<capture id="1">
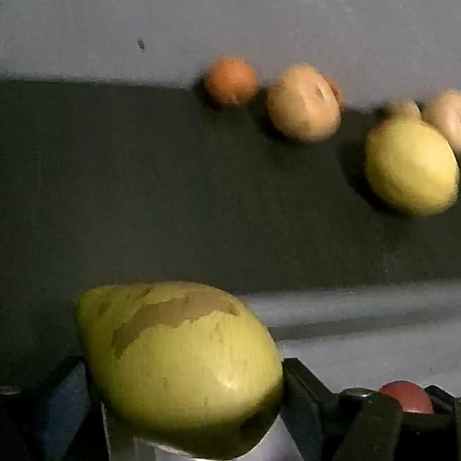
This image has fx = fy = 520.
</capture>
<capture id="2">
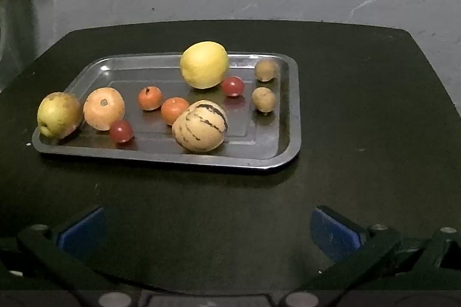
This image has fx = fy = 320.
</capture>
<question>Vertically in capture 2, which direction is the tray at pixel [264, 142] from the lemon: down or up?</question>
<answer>down</answer>
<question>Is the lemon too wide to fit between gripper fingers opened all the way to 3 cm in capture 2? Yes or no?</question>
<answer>Yes</answer>
